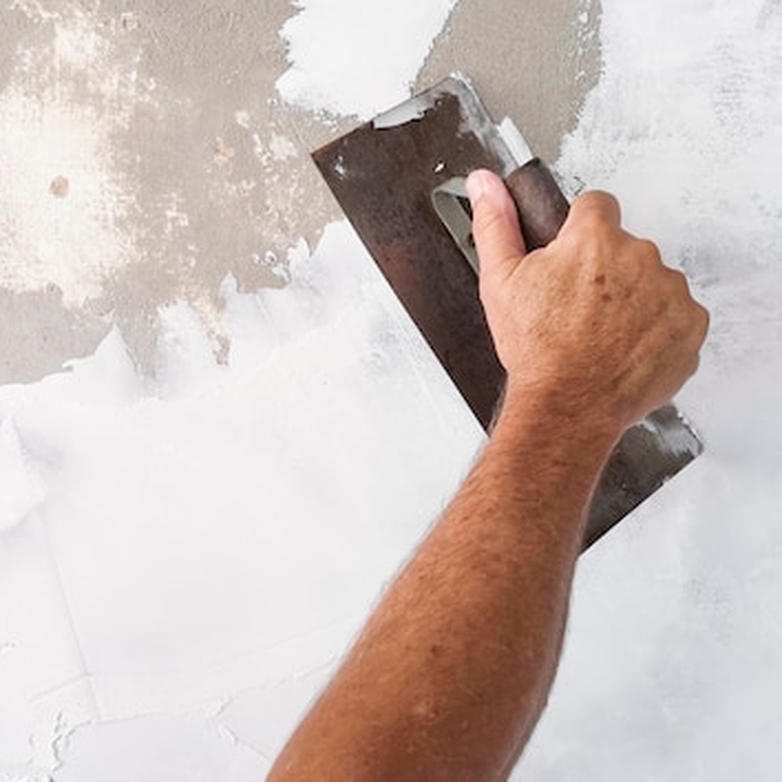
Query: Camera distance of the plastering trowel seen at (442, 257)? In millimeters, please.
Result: Around 1083 mm.
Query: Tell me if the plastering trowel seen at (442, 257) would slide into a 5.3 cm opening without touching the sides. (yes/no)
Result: no
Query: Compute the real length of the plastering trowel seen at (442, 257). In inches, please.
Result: Roughly 10.6 in at its longest.
